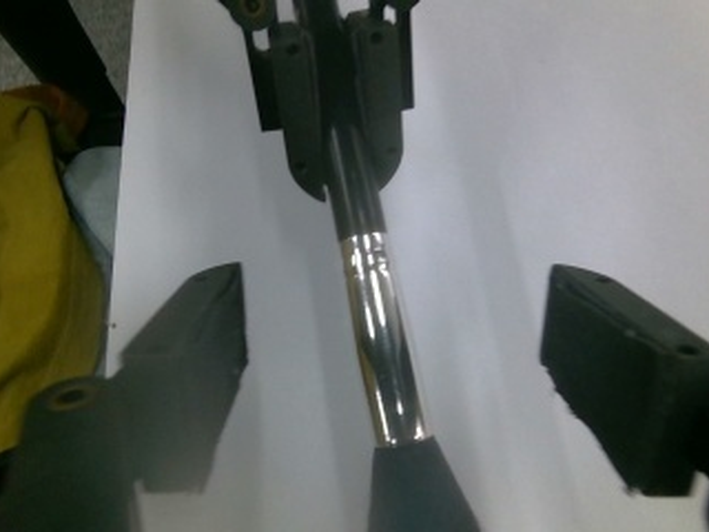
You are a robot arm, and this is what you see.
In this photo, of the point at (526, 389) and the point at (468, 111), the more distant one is the point at (468, 111).
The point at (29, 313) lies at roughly 24.4cm from the camera.
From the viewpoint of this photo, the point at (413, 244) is 18.5cm away.
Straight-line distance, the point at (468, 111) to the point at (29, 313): 23.5cm.
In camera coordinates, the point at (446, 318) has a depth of 17.6cm.
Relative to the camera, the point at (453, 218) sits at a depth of 18.6cm.
